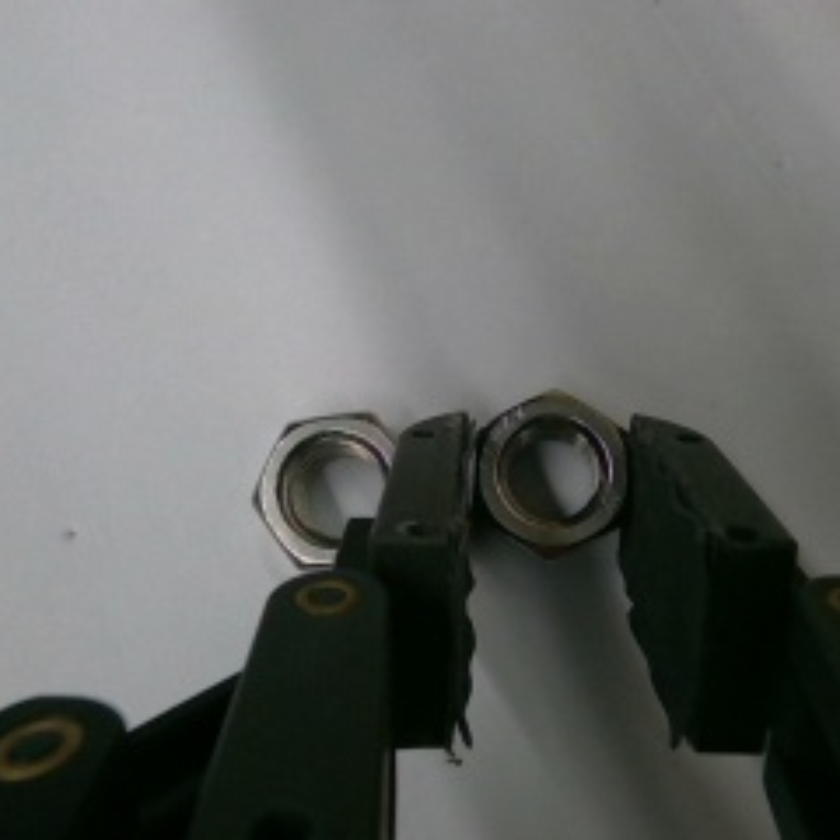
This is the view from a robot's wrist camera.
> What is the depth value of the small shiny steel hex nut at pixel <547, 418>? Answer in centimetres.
Approximately 9.1 cm.
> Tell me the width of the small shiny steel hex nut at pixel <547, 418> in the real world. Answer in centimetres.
Approximately 1.8 cm.
